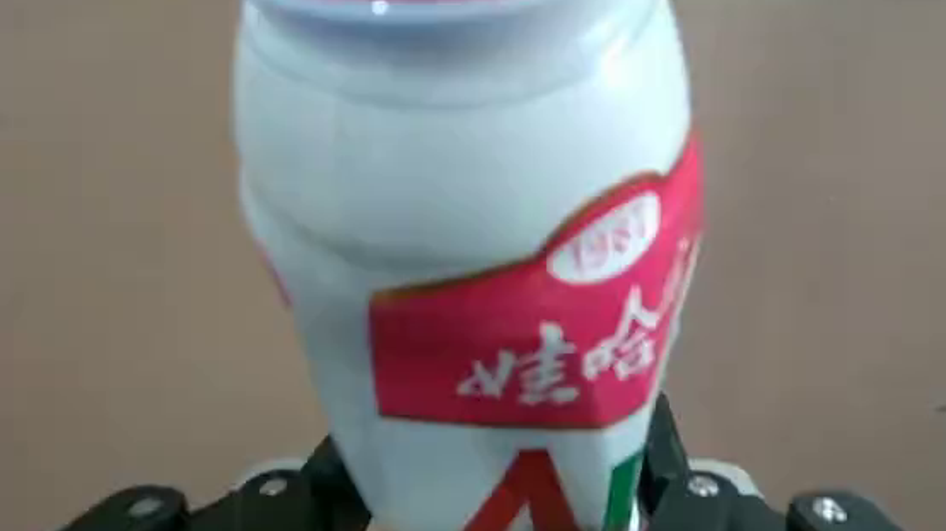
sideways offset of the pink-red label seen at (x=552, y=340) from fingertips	Right: 1 centimeter
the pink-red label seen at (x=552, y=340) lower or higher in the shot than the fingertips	Higher
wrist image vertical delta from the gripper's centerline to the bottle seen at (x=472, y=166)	Up: 7 centimeters
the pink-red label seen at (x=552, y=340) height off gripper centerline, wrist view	Up: 5 centimeters
